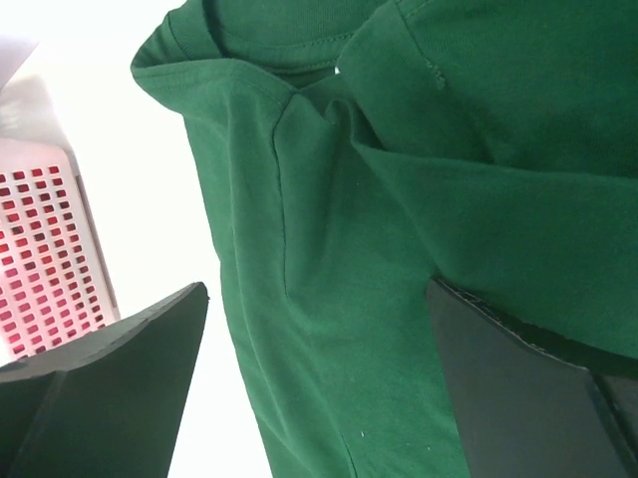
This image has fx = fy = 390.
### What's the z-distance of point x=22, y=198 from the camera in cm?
31.2 cm

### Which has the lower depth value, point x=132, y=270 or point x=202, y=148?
point x=202, y=148

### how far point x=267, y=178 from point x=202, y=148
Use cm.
5.7 cm

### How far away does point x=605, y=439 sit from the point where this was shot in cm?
5.8 cm

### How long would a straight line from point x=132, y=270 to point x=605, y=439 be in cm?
34.8 cm

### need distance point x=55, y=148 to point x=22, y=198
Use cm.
5.3 cm

